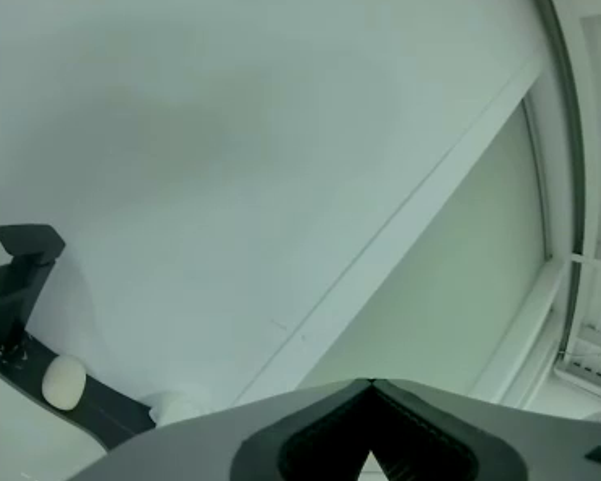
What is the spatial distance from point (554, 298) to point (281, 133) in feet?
10.120

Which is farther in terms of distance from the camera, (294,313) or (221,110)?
(294,313)

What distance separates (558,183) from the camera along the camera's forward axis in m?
0.981

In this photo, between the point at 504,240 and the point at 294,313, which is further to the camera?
the point at 504,240

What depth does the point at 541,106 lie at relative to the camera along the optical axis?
2.613ft

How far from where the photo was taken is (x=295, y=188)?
1.311 feet

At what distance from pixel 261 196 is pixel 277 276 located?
0.431 ft

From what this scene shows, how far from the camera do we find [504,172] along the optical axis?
88.5cm

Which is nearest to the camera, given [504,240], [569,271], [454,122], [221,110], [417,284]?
[221,110]

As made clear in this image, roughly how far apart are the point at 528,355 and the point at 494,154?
2.445 meters

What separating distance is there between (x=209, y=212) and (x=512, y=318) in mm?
2027

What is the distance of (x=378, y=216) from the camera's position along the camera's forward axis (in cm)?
46.4

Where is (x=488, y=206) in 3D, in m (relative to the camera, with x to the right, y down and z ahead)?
(0.817, -0.171, 0.874)

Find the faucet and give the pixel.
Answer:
(15, 284)

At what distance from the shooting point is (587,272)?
1.205m

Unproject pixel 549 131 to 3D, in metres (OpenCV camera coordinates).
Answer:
(1.297, -0.651, 0.843)

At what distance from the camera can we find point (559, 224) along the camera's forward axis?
1.141m

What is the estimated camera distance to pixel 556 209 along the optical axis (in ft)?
3.590
